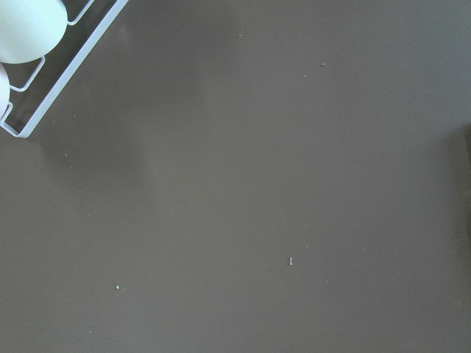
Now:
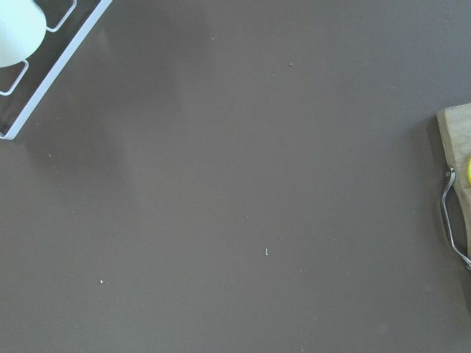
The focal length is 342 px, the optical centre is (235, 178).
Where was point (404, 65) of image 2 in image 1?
[442, 67]
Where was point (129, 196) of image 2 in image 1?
[149, 200]
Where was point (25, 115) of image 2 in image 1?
[41, 112]
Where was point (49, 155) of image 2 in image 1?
[66, 155]
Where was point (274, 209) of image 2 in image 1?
[300, 217]
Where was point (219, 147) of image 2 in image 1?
[244, 150]
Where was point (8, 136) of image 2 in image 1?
[22, 134]
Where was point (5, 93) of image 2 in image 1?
[20, 89]
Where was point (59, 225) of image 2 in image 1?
[75, 228]
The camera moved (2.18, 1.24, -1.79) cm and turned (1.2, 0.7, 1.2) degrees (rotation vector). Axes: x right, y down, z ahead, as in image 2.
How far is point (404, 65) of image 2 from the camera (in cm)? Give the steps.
In image 1: (442, 67)
Lens distortion: small
With the camera's turn undone = (442, 67) rotated by (-1.2, -0.7, -1.2) degrees = (433, 71)
Shift in x = 433 - 404 = 29 px
Pixels from centre = 433 - 235 = 198 px
Depth = (focal length × move right - pixels from centre × move ahead) / shift = (342 × 2.18 - 198 × (-1.79)) / 29 = (745.56 - (-354.42)) / 29 = 1099.98 / 29 = 37.9 cm
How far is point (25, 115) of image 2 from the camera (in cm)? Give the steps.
In image 1: (41, 112)
Lens distortion: small
With the camera's turn undone = (41, 112) rotated by (-1.2, -0.7, -1.2) degrees = (35, 123)
Shift in x = 35 - 25 = 10 px
Pixels from centre = 35 - 235 = -200 px
Depth = (focal length × move right - pixels from centre × move ahead) / shift = (342 × 2.18 - (-200) × (-1.79)) / 10 = (745.56 - 358) / 10 = 387.56 / 10 = 38.8 cm
